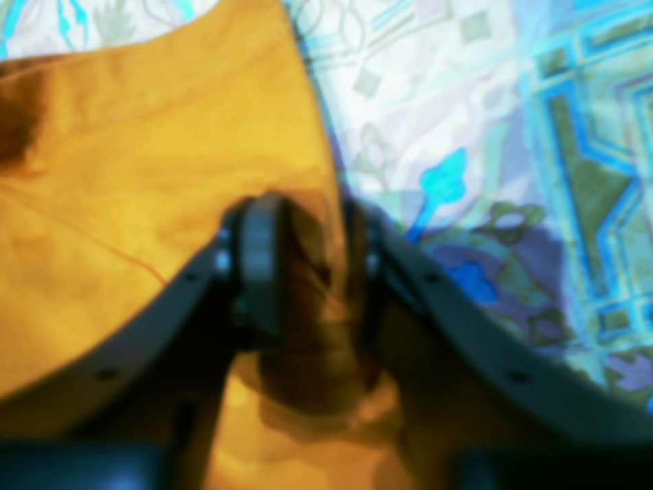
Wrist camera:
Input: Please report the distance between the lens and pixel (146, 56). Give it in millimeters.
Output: 112 millimeters
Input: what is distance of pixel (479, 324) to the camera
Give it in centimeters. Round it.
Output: 7 centimeters
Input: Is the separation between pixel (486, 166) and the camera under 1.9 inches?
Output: no
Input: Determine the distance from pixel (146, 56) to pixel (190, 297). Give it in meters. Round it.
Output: 0.08 meters
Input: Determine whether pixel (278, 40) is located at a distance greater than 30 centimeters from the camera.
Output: no
